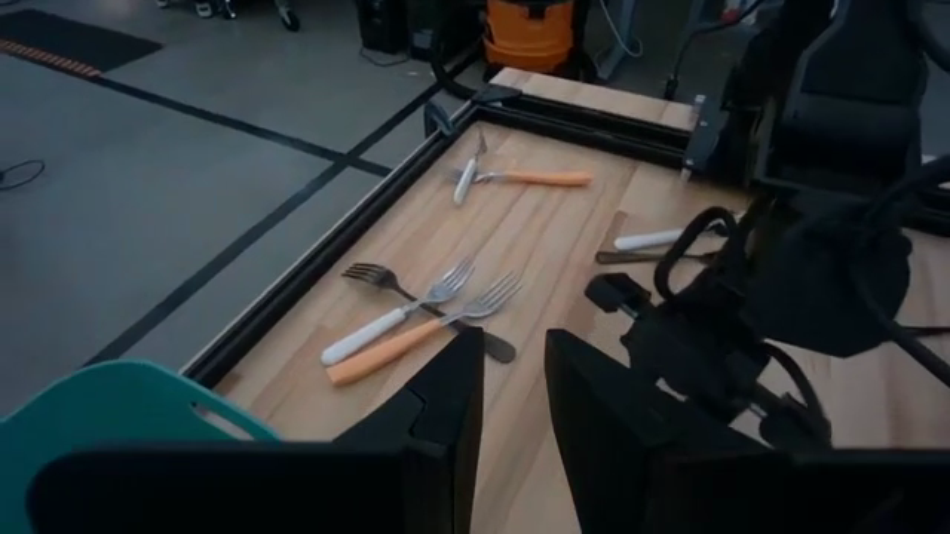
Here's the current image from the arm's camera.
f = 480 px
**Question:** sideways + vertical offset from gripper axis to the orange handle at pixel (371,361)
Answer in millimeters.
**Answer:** Left: 106mm / down: 167mm.

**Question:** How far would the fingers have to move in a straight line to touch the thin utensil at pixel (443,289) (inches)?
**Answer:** Approx. 15.2in.

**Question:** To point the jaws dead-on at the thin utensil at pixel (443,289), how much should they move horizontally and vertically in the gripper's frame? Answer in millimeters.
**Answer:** Left: 47mm / down: 130mm.

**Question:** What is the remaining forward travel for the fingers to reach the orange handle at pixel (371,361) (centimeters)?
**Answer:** Approx. 28.1cm.

